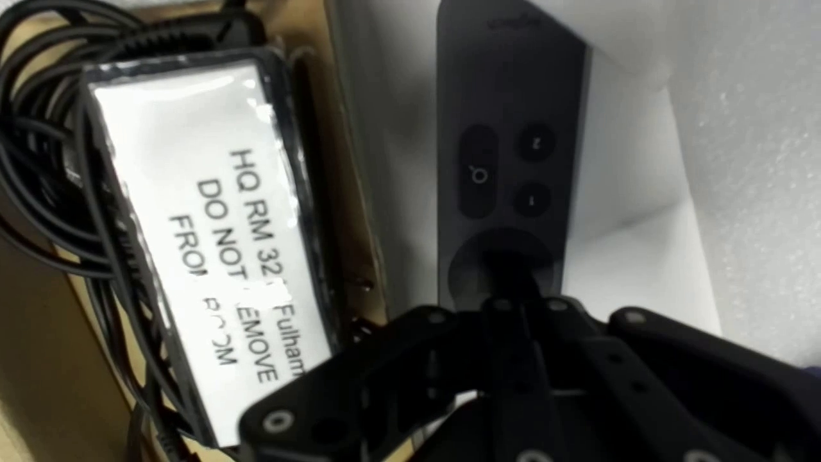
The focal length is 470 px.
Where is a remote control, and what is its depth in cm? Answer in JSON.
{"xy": [511, 58], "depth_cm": 14.4}
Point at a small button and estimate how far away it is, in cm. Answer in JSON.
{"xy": [537, 138], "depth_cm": 15.2}
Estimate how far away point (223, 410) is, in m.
0.14
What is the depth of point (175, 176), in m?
0.11
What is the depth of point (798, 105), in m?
0.15
